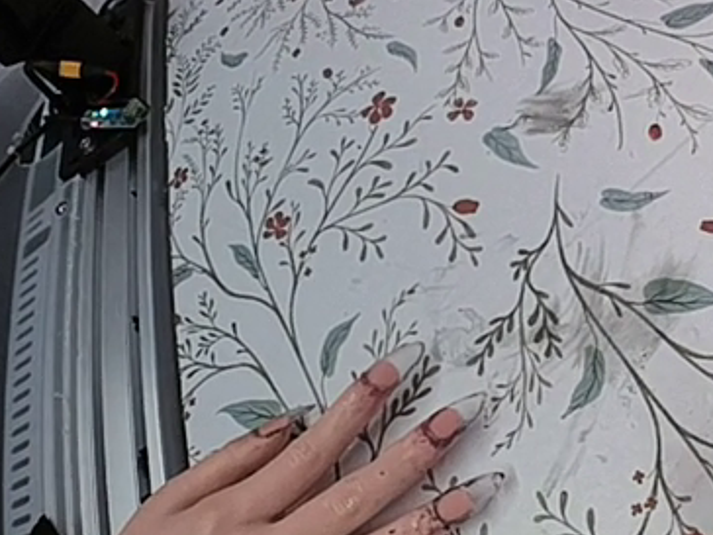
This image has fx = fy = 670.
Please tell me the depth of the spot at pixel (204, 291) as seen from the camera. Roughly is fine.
33 centimetres from the camera.
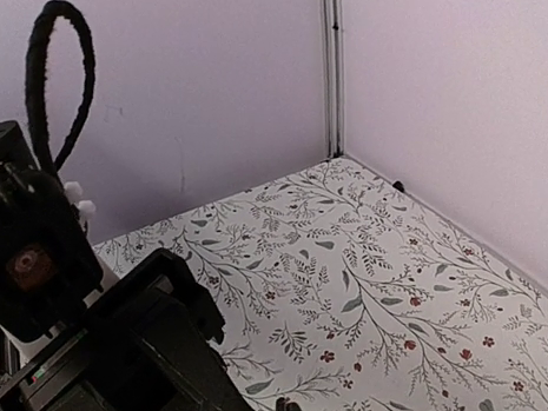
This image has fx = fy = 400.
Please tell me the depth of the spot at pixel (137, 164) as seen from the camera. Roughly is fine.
71 centimetres from the camera.
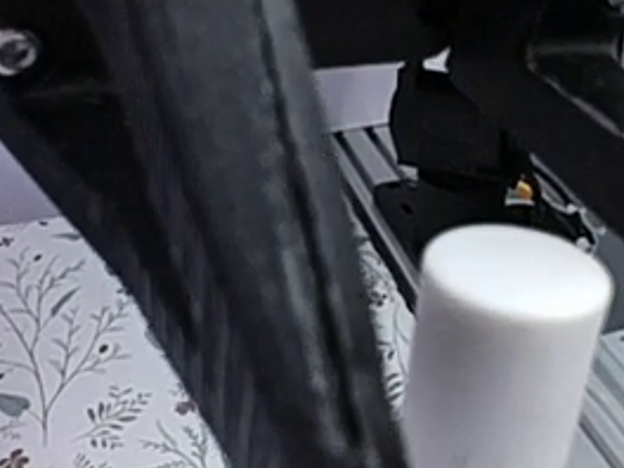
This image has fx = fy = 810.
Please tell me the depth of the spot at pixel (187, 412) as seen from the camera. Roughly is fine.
45 centimetres from the camera.
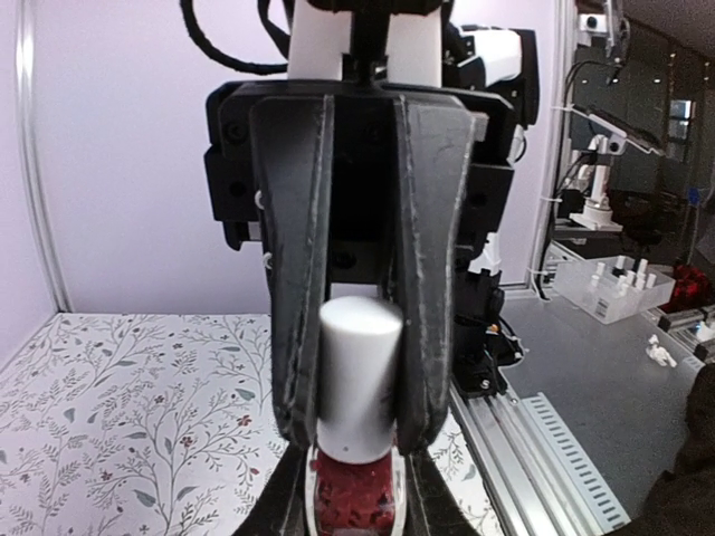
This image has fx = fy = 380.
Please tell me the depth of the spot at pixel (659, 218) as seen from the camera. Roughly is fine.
346 centimetres from the camera.
